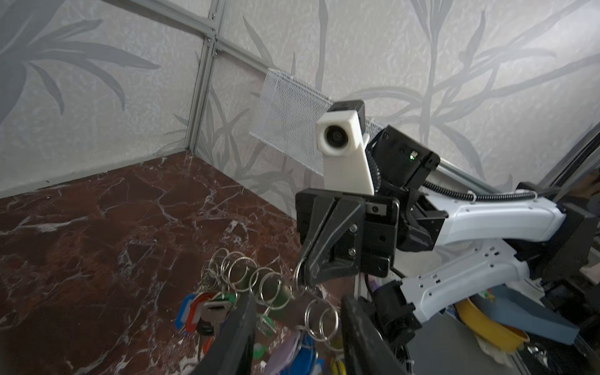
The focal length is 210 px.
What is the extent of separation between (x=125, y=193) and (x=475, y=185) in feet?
3.00

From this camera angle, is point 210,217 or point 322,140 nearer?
point 322,140

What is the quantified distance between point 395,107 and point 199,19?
1.971 feet

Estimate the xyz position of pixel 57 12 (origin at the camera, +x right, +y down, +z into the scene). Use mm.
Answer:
(-425, -288, 371)

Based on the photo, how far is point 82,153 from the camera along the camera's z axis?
51.1cm

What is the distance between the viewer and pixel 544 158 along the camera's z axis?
0.54 meters

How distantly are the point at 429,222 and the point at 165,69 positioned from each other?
737 mm

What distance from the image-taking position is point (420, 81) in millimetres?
564

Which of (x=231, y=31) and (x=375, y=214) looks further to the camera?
(x=231, y=31)

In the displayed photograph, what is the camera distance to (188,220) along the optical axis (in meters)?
0.53

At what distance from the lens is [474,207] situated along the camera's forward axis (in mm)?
305

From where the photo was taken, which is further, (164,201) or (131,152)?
(131,152)

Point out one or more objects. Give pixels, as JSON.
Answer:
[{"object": "keys", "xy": [287, 348]}]

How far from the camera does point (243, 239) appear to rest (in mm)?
559

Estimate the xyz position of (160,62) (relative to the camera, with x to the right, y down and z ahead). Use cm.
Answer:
(-38.1, -32.0, 58.0)

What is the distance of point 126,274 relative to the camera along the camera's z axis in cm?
37.6

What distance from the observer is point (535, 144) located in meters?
0.53

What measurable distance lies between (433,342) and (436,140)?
0.51 meters
